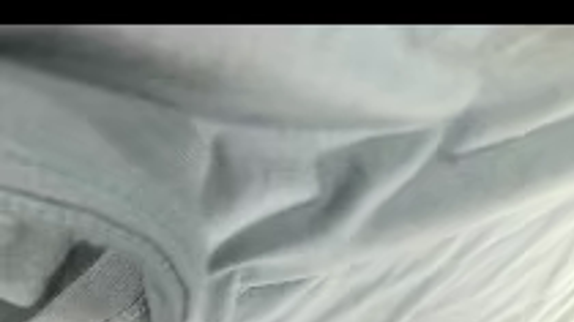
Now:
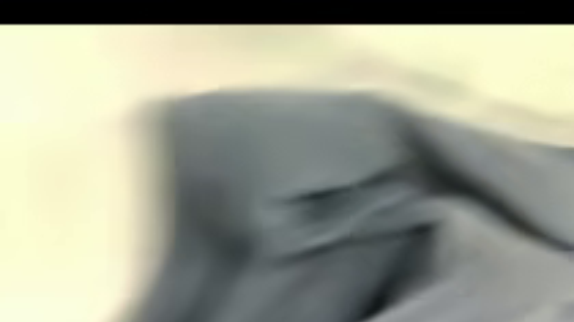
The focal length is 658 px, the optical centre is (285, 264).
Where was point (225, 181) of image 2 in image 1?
out of view
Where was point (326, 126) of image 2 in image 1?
out of view
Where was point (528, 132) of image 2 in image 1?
out of view
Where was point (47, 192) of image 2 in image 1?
out of view
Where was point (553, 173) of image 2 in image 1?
out of view
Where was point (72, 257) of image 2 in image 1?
out of view
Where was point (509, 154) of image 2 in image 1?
out of view
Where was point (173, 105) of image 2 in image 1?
out of view
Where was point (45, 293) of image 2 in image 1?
out of view
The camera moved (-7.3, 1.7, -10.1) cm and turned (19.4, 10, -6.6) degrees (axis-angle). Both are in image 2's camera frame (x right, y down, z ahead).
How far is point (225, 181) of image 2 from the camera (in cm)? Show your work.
Match in image 1: out of view, so can't triangulate
Estimated depth: about 23.6 cm
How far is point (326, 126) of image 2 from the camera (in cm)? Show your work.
Match in image 1: out of view, so can't triangulate
Estimated depth: about 25.0 cm
